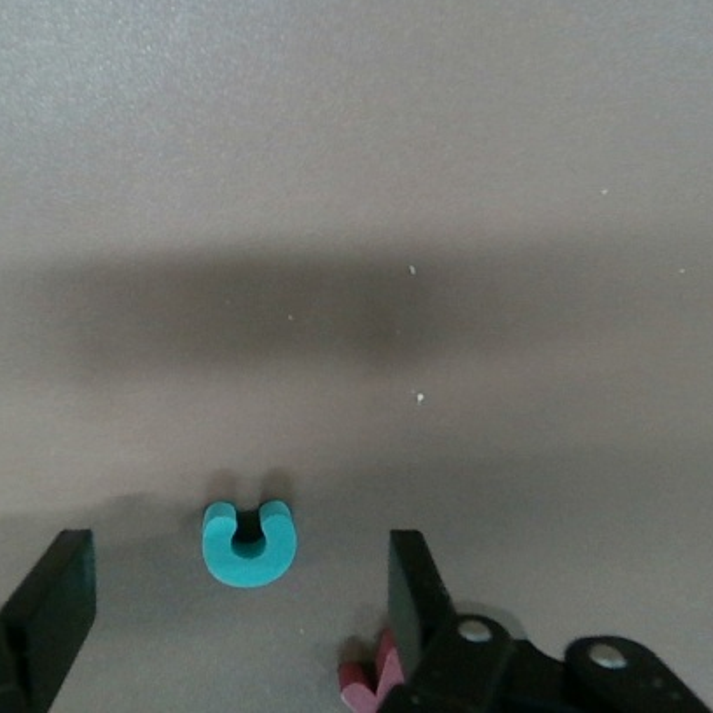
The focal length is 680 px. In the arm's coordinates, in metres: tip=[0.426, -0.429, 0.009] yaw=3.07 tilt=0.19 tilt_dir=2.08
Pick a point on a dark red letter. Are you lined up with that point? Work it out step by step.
Dark red letter: at (366, 680)
Spot straight below the gripper: (238, 528)
Error right in the image ~ 0.035 m
Error up in the image ~ -0.055 m
Image right, in the arm's axes = (cos(yaw), sin(yaw)) = (cos(3.07), sin(3.07)) = (-0.997, 0.072)
Image up, in the arm's axes = (-sin(yaw), cos(yaw)) = (-0.072, -0.997)
Move = error right * image right + error up * image up = 0.035 * (-0.997, 0.072) + (-0.055) * (-0.072, -0.997) = (-0.031, 0.057) m
Goal = tip + move = (0.426, -0.429) + (-0.031, 0.057) = (0.395, -0.372) m
Distance to move = sqrt((-0.031)**2 + 0.057**2) = 0.065 m
Lined up (within 0.02 m)? 0.065 >= 0.02, so no
